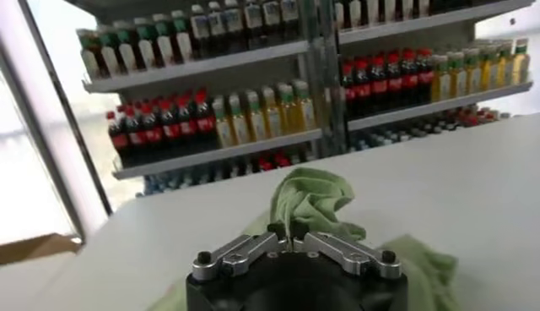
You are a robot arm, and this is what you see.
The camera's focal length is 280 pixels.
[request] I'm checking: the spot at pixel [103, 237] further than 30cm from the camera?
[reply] Yes.
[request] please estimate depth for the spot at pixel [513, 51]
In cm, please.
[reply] 122.4
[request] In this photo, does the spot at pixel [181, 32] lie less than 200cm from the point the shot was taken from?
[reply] Yes.
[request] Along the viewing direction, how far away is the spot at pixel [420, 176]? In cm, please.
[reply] 51.6
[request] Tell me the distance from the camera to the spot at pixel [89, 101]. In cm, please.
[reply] 161.6
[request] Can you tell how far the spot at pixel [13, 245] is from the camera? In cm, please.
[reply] 181.9
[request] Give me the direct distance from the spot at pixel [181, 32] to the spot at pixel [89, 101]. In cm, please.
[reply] 92.1
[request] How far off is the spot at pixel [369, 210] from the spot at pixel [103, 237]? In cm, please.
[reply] 48.0
